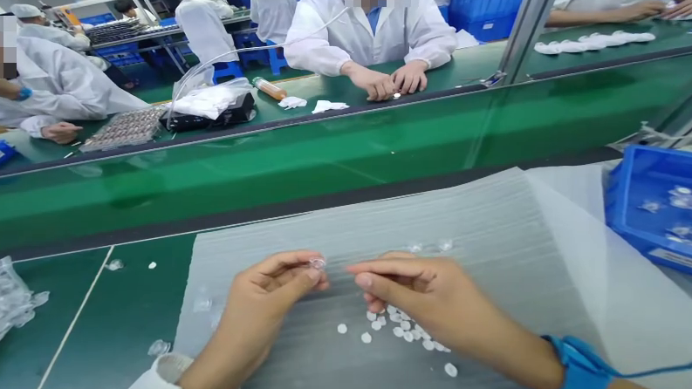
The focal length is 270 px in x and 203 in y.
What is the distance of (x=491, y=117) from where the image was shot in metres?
0.823

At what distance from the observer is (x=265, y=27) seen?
7.603ft

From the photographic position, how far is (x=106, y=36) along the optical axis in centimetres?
227.6

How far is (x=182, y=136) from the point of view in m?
0.698

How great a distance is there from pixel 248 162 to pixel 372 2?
0.817 meters

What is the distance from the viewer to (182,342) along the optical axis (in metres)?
0.347

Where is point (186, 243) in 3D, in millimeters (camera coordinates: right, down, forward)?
(-253, 103, 431)

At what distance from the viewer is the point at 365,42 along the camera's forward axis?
0.869m

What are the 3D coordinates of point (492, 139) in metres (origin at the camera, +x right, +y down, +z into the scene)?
(0.448, -0.231, 0.887)

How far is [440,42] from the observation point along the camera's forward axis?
30.39 inches

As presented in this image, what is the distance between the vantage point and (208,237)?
43.5 cm

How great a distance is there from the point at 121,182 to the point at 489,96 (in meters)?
1.323

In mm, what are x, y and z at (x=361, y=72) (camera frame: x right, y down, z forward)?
(41, -410, 641)

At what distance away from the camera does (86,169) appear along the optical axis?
1004 mm

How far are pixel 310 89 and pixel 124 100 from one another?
0.798 meters
